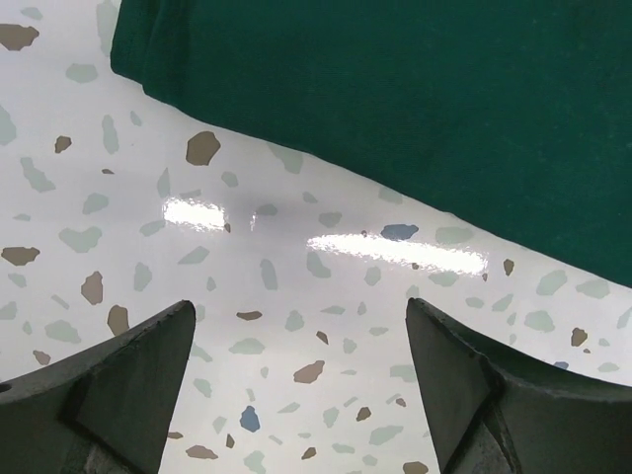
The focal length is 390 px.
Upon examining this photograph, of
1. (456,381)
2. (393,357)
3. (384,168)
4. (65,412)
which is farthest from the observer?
(393,357)

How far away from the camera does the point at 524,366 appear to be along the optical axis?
0.267 feet

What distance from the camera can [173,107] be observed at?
181 mm

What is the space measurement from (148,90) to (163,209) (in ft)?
0.192

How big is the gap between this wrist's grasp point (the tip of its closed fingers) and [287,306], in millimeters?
74

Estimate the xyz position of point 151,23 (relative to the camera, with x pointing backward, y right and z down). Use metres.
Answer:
(-0.165, -0.074, -0.094)

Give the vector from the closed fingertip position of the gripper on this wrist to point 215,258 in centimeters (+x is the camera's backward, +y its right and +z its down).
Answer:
(-6.0, -5.0, -1.5)

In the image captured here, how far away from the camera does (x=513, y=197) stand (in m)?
0.200

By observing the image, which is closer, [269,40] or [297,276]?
[269,40]

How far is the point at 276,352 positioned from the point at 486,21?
20.3 centimetres

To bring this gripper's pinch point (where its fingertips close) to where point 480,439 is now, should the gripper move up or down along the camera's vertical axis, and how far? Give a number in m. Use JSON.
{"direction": "down", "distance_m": 0.020}

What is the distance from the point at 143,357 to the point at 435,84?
0.543 ft

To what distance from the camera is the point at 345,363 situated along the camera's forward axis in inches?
9.27

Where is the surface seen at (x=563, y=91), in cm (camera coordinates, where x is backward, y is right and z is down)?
(-18.3, 11.6, -7.2)

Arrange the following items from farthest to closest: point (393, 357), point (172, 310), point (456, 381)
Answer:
point (393, 357) → point (172, 310) → point (456, 381)

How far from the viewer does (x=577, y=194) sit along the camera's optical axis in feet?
0.658

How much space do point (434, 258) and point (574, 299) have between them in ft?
0.299

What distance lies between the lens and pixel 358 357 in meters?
0.234

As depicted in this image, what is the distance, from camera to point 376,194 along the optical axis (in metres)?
0.200

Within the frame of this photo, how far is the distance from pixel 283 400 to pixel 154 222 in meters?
0.135

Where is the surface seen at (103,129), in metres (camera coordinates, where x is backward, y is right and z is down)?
(-0.184, -0.106, -0.053)

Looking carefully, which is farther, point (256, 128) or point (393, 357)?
point (393, 357)

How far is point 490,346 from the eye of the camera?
95 millimetres

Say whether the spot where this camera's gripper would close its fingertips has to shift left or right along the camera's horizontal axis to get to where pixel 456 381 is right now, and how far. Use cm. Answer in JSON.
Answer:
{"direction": "right", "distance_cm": 4.2}

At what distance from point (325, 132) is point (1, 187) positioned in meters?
0.164

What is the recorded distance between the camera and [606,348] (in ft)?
0.783

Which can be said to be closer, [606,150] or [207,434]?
[606,150]
